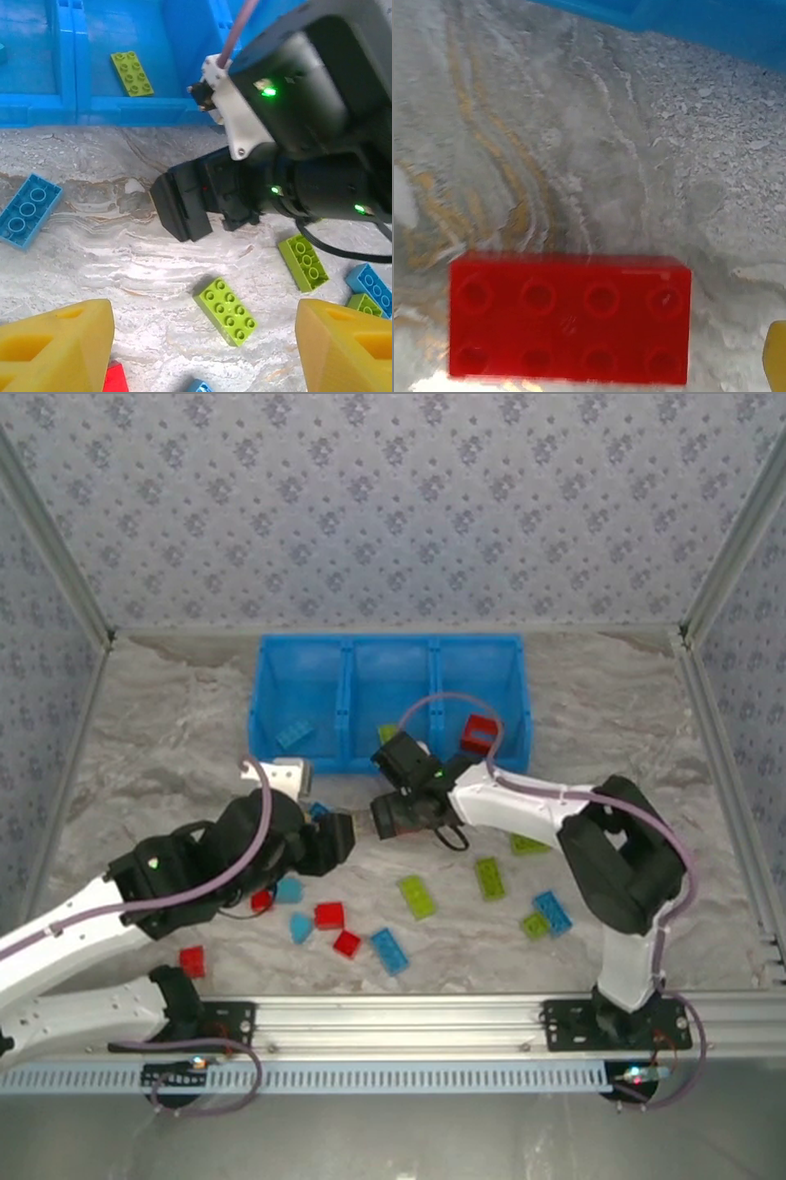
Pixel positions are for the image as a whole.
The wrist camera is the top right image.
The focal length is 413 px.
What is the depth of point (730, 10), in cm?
7.6
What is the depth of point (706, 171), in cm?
12.5
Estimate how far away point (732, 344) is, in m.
0.126
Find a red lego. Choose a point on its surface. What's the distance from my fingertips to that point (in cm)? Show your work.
Where the fingertips would meet: at (573, 344), depth ≈ 9.3 cm
Red lego: at (570, 318), depth ≈ 10.6 cm
Ahead = object depth − fingertip depth = 10.6 − 9.3 = 1.3 cm
Right of the fingertips ≈ -0.1 cm
Down from the fingertips ≈ -0.2 cm
Total distance = √(ahead² + right² + down²) = √(1.3² + (-0.1)² + (-0.2)²) = 1.3 cm
